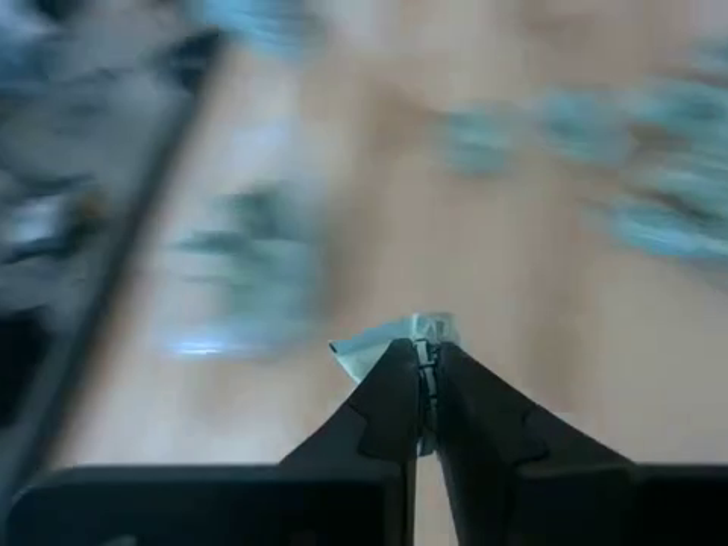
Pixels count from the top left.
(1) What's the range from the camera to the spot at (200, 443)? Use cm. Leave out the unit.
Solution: 27.4
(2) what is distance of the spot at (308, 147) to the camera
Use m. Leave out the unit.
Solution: 0.352
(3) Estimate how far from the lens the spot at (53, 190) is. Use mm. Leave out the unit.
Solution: 3042
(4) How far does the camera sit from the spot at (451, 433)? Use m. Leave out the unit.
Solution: 0.083
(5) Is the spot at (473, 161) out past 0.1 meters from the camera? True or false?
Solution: true
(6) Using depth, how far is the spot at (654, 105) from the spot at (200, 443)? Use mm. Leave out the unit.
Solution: 279
